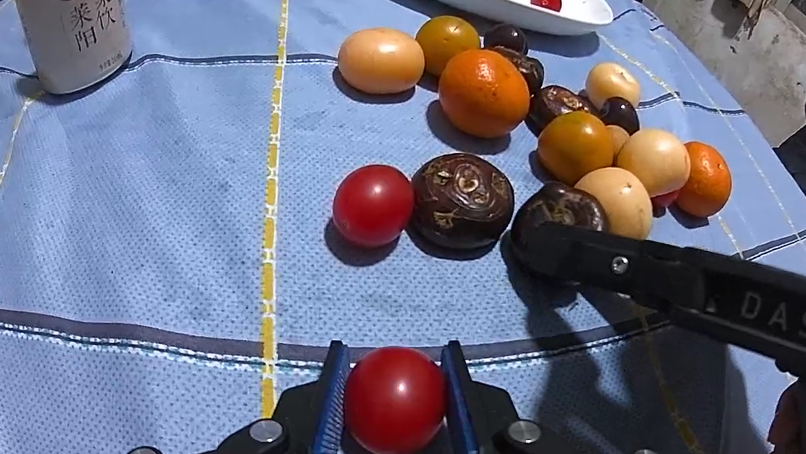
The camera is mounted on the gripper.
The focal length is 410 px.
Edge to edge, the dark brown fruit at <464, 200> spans four centimetres.
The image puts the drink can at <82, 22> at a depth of fourteen centimetres.
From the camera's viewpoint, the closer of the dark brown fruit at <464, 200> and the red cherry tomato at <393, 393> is the red cherry tomato.
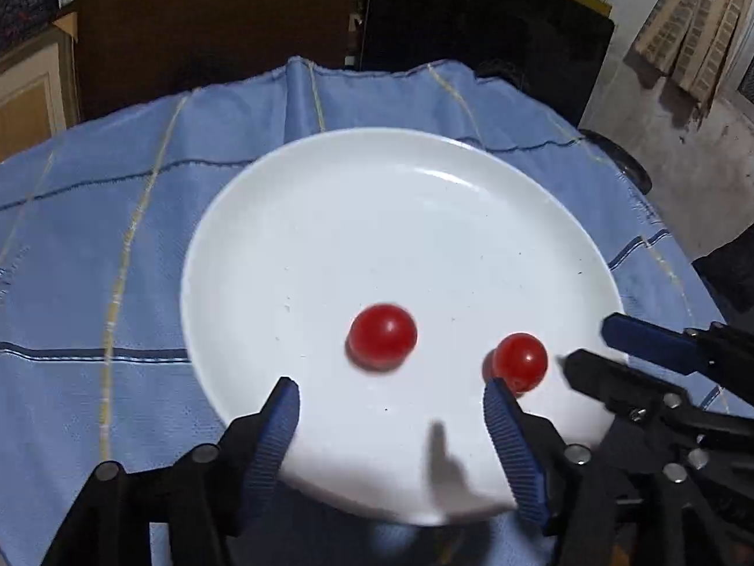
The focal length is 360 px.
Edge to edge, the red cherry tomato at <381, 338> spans three centimetres.
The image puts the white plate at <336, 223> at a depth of twenty-two centimetres.
